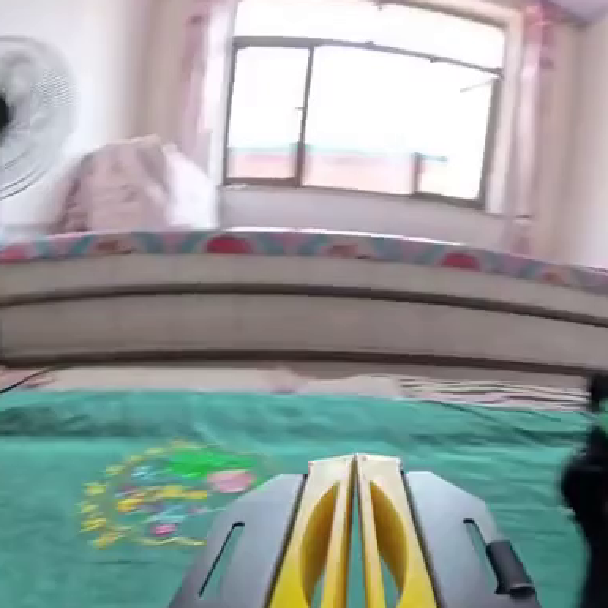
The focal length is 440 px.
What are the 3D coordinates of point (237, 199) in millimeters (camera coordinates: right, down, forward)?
(-491, -786, 3404)

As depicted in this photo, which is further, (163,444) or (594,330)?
(594,330)

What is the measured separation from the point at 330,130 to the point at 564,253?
2.030 m

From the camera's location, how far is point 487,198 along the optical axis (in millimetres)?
3631

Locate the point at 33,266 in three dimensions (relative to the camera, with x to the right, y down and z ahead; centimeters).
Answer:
(-91.9, -19.1, 144.6)

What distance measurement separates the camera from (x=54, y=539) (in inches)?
15.65

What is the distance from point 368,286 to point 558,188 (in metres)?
2.691

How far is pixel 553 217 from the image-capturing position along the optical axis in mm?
3328

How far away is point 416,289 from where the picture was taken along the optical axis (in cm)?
149.5

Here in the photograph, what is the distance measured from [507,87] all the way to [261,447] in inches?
149.89

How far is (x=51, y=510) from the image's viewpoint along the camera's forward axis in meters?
0.448

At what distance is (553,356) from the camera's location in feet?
5.088

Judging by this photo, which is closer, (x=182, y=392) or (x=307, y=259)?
(x=182, y=392)

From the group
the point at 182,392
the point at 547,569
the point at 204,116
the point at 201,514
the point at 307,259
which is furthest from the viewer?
the point at 204,116

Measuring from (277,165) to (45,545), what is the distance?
3415mm

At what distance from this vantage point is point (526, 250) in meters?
3.369

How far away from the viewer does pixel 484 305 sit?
1.512m

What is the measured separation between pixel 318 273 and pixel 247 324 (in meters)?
0.284

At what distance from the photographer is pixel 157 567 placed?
365mm

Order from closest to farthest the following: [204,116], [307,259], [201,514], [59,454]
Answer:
[201,514], [59,454], [307,259], [204,116]

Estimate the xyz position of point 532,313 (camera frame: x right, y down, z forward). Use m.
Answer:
(0.825, -0.009, 1.524)

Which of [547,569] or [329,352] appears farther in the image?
[329,352]

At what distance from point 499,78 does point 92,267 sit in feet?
11.381
